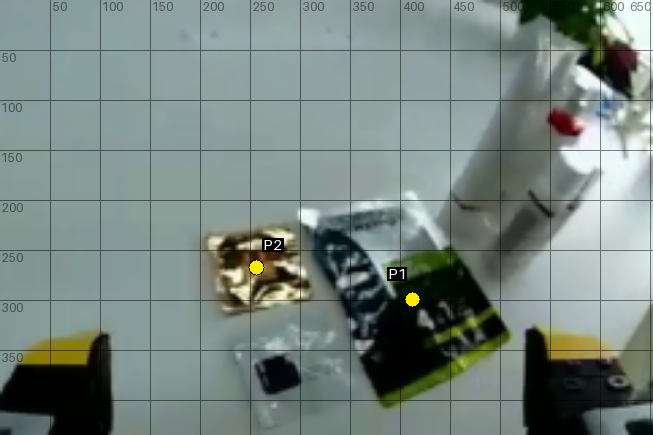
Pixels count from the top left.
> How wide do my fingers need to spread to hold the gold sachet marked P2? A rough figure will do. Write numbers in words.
Six centimetres.
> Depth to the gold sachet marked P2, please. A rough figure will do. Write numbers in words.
Twenty-five centimetres.
